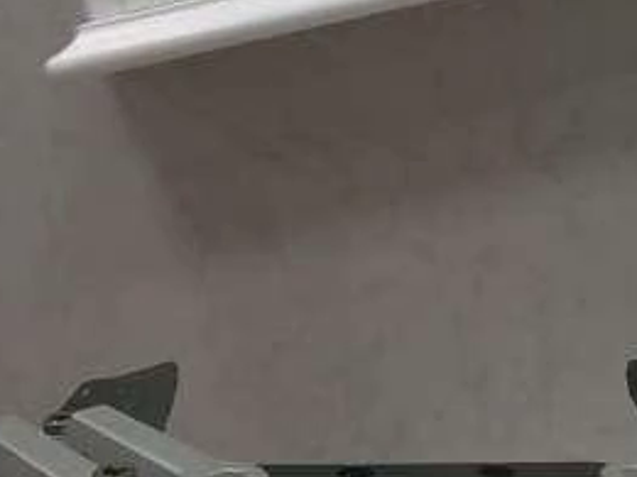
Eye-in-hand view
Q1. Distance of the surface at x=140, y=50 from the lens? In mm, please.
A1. Its depth is about 447 millimetres.

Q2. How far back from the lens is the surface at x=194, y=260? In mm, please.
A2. The surface at x=194, y=260 sits about 596 millimetres away.

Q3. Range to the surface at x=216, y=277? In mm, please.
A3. I'd say 599 millimetres.

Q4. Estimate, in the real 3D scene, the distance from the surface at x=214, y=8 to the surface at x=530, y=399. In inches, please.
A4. About 13.2 inches apart.

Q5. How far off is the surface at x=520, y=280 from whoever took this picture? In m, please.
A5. Its depth is about 0.608 metres.

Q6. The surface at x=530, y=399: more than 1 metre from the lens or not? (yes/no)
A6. no

